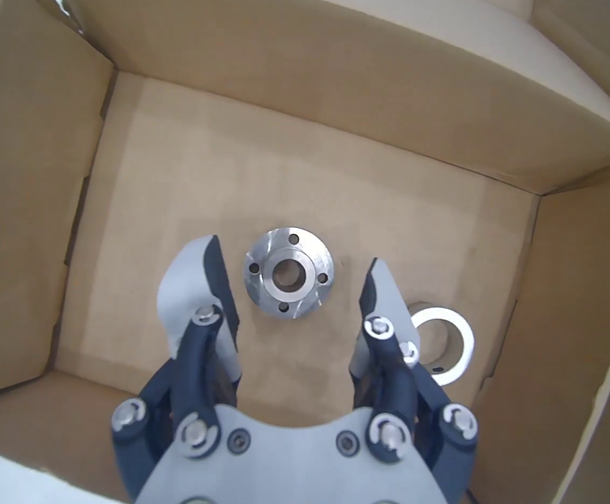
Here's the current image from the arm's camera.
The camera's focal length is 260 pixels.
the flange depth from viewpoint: 16 centimetres
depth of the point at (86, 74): 14 centimetres
